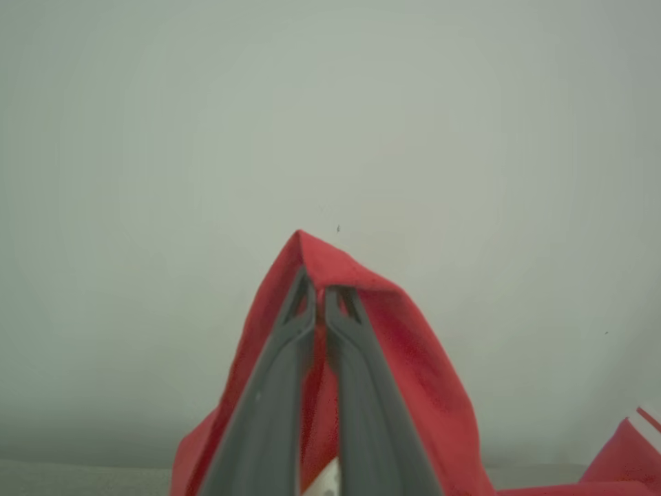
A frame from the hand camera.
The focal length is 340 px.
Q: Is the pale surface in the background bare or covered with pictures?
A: Bare
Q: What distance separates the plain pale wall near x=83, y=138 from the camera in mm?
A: 282 mm
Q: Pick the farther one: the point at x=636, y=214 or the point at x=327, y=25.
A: the point at x=636, y=214
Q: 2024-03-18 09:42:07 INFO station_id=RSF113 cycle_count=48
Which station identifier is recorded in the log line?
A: RSF113
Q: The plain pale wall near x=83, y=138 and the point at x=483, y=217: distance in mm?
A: 433 mm
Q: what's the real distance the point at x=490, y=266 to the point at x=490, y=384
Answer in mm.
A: 218 mm
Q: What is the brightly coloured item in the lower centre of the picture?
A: A piece of red fabric
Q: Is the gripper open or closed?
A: Closed
